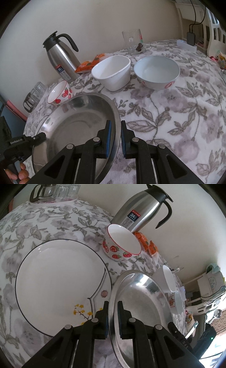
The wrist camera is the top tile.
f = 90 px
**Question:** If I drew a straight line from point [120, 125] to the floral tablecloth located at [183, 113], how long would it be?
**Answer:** They're about 14.2cm apart.

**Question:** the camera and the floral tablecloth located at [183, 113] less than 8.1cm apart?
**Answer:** Nope

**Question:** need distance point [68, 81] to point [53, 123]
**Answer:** 26.3cm

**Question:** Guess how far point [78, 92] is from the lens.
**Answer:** About 31.7cm from the camera.

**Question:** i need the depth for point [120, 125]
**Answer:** Maybe 10.9cm.

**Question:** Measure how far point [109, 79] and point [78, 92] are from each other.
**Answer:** My estimate is 17.6cm.

